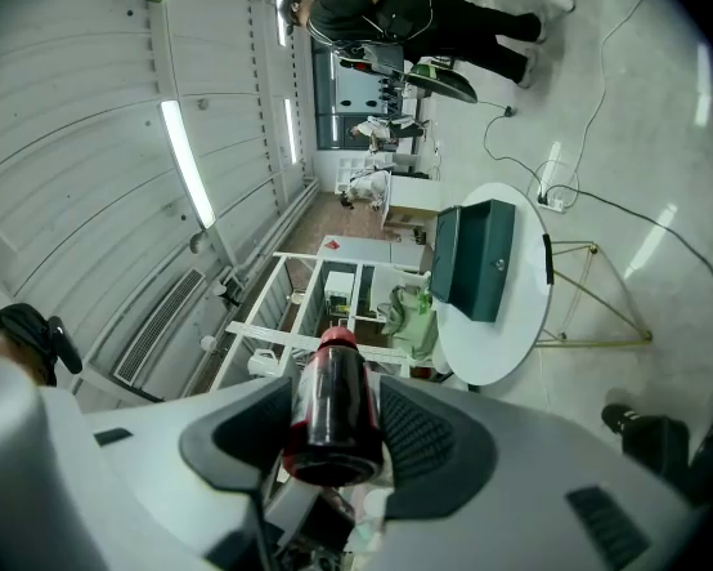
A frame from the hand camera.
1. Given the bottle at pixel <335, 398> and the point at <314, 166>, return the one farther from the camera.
the point at <314, 166>
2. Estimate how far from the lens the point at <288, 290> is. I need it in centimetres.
about 232.9 cm
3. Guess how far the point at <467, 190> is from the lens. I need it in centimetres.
about 169.1 cm
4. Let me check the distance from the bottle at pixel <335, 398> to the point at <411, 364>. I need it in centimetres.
about 133.8 cm
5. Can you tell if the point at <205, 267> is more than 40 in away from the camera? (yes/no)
yes
